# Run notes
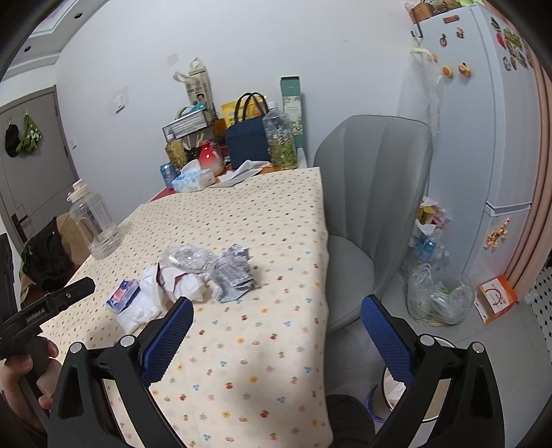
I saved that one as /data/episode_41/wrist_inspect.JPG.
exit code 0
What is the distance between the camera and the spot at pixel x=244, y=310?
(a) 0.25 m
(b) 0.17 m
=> (a)
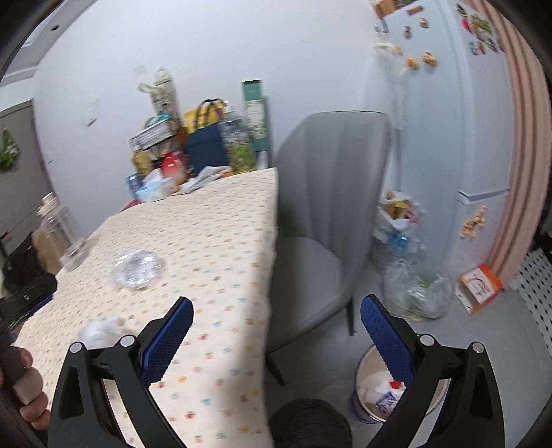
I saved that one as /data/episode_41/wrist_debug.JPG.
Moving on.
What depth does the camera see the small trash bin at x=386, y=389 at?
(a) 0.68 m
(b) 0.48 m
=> (b)
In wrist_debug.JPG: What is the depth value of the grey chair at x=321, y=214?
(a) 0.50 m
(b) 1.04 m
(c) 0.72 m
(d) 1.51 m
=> (c)
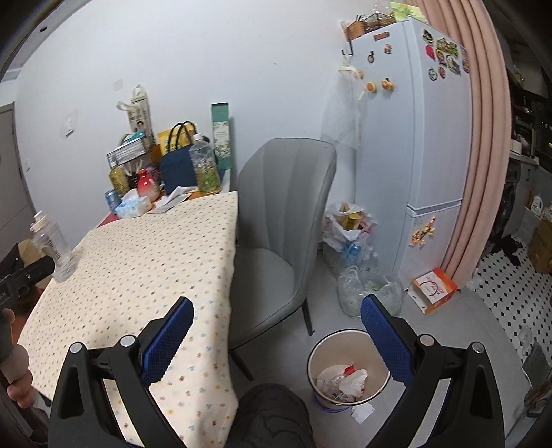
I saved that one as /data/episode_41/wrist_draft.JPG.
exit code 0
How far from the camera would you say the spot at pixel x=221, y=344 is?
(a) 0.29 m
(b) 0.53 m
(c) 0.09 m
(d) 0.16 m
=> (a)
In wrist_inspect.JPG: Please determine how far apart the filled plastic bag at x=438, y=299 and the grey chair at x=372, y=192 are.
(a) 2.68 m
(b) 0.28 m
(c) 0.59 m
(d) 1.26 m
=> (c)
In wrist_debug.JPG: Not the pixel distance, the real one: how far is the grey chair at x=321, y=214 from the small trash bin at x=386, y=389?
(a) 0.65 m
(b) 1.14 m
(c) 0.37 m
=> (a)
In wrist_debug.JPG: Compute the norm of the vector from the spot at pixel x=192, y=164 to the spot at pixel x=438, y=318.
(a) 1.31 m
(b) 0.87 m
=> (a)
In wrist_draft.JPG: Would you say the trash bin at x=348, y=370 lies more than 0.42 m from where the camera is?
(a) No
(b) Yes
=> (b)
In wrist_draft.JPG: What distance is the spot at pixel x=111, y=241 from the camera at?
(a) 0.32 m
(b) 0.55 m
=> (b)
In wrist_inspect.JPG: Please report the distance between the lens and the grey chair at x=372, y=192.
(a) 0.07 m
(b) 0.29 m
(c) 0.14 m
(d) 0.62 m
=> (d)
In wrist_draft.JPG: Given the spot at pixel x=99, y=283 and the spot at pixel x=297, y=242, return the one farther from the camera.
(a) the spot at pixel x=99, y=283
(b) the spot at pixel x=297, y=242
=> (b)
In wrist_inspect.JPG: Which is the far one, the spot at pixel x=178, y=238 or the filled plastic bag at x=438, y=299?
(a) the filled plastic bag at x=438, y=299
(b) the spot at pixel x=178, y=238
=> (a)
